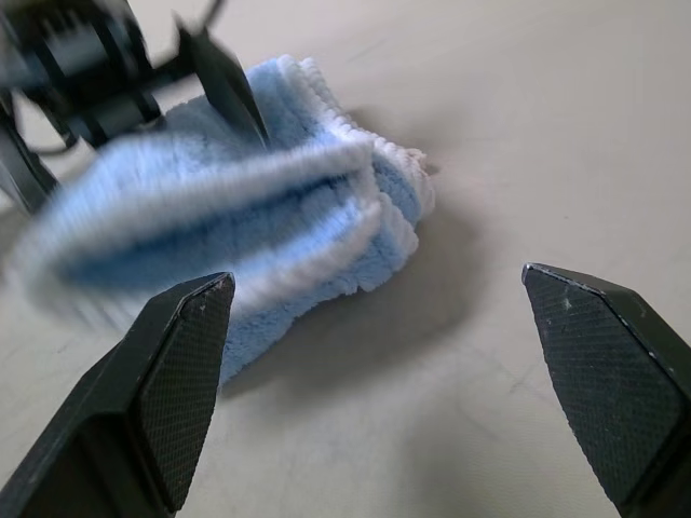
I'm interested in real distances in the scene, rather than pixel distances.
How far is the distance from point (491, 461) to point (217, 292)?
88 mm

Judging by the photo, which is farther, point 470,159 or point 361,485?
point 470,159

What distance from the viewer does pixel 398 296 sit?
158mm

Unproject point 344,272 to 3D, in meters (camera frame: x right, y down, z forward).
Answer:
(0.002, 0.005, 0.144)

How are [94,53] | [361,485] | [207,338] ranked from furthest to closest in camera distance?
[94,53] > [361,485] > [207,338]

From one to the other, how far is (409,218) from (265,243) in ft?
0.181

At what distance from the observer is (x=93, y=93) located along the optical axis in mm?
179

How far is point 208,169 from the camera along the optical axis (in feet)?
0.482

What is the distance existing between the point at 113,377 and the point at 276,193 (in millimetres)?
91

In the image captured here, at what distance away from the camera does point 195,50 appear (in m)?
0.181

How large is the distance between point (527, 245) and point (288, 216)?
0.090m

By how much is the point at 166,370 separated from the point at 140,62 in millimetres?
167

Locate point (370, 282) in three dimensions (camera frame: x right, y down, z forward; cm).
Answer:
(1.1, 0.8, 14.9)

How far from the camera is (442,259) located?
0.165 metres

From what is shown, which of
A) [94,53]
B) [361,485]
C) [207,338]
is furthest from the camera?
[94,53]

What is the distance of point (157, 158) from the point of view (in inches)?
6.41

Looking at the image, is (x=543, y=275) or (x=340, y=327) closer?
(x=543, y=275)

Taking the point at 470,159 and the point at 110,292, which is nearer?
the point at 110,292

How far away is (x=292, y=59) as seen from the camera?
0.200m

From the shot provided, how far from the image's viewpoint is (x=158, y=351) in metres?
0.065

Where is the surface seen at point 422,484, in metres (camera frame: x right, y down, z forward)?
(0.023, 0.063, 0.118)

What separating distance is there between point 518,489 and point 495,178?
123 millimetres

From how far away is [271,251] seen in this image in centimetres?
13.8
